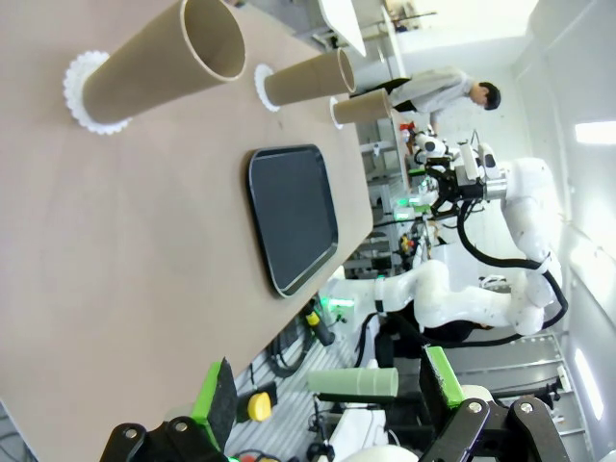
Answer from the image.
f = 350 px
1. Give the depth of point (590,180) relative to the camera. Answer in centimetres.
278.4 centimetres
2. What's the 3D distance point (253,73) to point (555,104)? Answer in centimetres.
427.5 centimetres
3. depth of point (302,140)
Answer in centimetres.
75.7 centimetres
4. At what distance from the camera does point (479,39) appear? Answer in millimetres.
3263 millimetres
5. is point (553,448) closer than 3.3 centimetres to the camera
no
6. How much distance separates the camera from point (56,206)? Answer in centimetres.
25.8 centimetres
